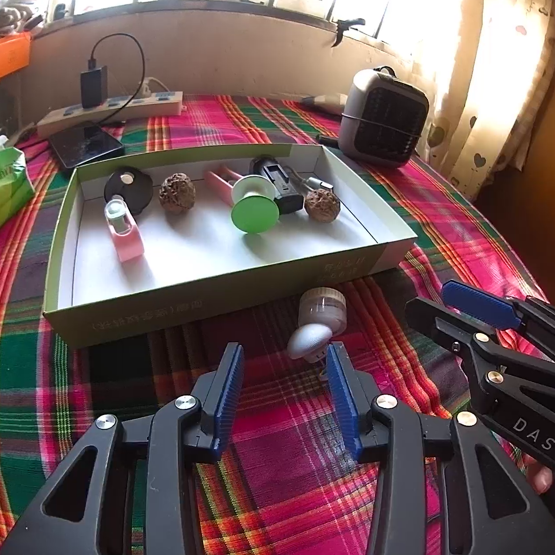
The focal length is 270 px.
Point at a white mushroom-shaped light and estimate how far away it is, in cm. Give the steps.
Location: (309, 340)
Edge pixels: (306, 360), (312, 324)
Size in the image = sqrt((312 - 306)^2 + (360 - 324)^2) = 36 px
Physical size ≈ 1.9 cm
Depth = focal length * physical size / size in the image = 270 * 1.9 / 36 = 14.2 cm
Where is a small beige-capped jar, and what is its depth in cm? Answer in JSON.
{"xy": [323, 309], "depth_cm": 14.2}
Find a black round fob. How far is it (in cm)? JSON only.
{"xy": [129, 187], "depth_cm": 17.8}
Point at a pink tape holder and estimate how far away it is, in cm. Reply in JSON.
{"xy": [124, 231], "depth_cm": 15.1}
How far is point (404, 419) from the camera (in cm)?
6.8
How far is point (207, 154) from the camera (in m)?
0.214
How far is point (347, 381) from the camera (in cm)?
8.9
